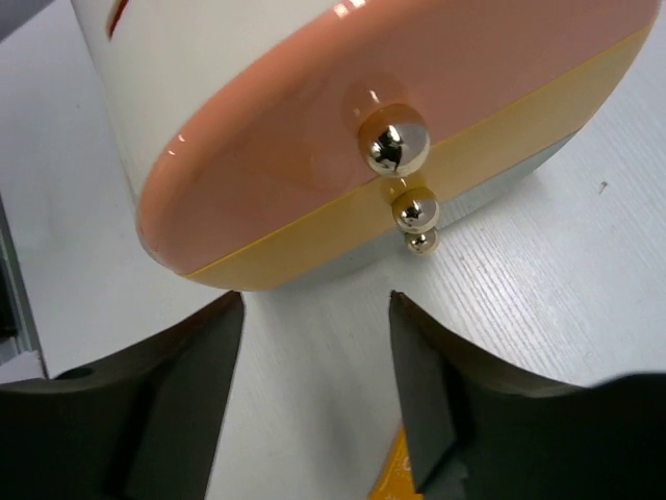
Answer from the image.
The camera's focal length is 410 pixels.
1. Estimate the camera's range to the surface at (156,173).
5 in
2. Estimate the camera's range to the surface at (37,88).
19 in
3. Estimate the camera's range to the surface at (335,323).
13 in
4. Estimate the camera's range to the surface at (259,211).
6 in
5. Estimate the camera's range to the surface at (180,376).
3 in
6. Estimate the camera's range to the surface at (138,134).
5 in
